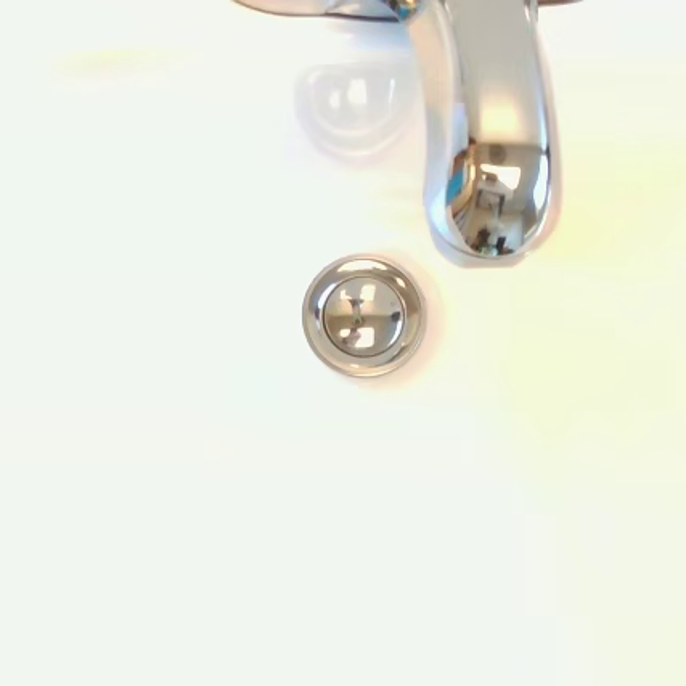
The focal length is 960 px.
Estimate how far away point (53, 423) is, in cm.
45.3
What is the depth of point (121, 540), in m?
0.45
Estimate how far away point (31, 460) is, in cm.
45.2
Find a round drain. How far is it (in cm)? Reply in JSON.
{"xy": [365, 315], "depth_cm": 45.2}
